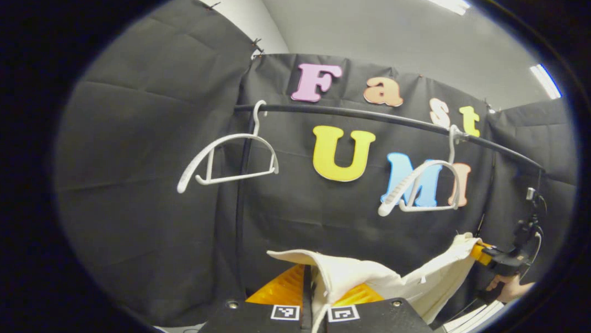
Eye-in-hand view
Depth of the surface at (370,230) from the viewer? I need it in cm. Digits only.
84.4
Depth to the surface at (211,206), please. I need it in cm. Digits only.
94.4
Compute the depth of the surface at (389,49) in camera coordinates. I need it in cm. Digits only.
150.3
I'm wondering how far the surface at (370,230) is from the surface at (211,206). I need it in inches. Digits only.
36.3
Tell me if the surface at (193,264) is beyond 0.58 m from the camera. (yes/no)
Yes.
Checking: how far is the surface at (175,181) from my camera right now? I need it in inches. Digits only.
26.4
